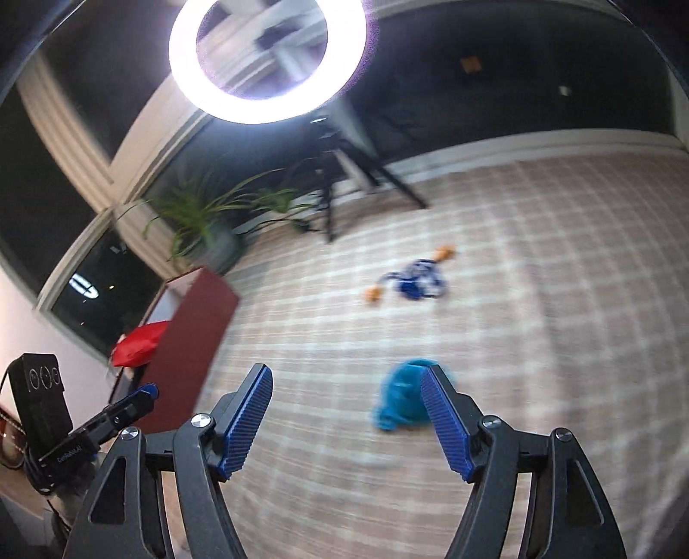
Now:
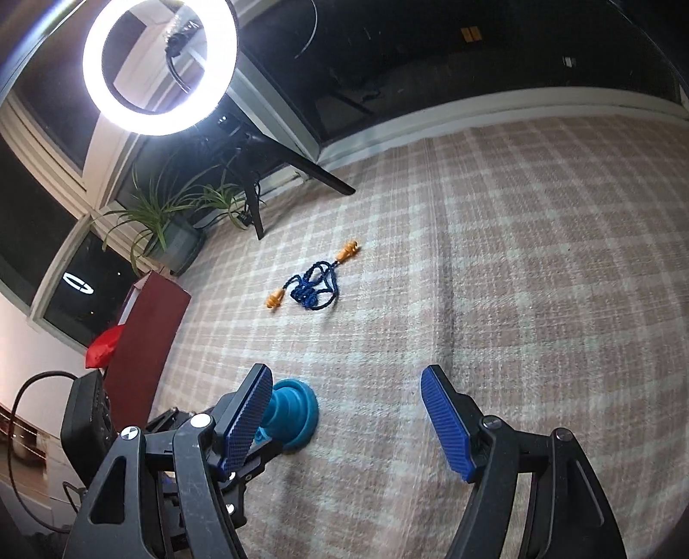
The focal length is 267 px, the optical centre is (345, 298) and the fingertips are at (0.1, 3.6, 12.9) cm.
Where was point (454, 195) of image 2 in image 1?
[521, 213]
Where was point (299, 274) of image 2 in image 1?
[394, 272]
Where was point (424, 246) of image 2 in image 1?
[512, 251]
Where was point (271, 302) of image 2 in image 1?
[372, 296]
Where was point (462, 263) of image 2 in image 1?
[543, 262]
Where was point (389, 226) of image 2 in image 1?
[475, 234]
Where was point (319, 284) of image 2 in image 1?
[419, 278]
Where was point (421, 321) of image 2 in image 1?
[525, 316]
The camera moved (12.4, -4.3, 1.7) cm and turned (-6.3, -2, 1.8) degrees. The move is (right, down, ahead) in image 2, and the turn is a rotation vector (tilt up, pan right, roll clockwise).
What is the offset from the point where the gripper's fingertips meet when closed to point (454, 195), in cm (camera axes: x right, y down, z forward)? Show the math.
In image 1: (521, 213)
Lens distortion: too large to triangulate
Depth: about 24.2 cm
Right of the camera: about 11.2 cm
Down from the camera: about -10.7 cm
Offset = (right, down, depth) - fingertips = (11.2, -10.7, 24.2) - (0.1, 3.6, 12.9) = (11.1, -14.3, 11.3) cm
Between the fingers? no
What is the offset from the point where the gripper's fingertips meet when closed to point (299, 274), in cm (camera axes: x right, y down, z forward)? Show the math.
In image 1: (394, 272)
Lens distortion: small
Corrected for the turn = (394, 272) rotated by (6.3, 2, -1.8) degrees = (403, 240)
Disparity in x = 403 - 299 = 104 px
Pixels from centre = 403 - 345 = 58 px
Depth = (focal length * move right - pixels from centre * move ahead) / disparity = (267 * 12.4 - 58 * 1.7) / 104 = (3310.8 - 98.6) / 104 = 3212.2 / 104 = 30.9 cm
Right of the camera: about -5.5 cm
Down from the camera: about -2.9 cm
Offset = (right, down, depth) - fingertips = (-5.5, -2.9, 30.9) - (0.1, 3.6, 12.9) = (-5.6, -6.5, 18.0) cm
Between the fingers? no
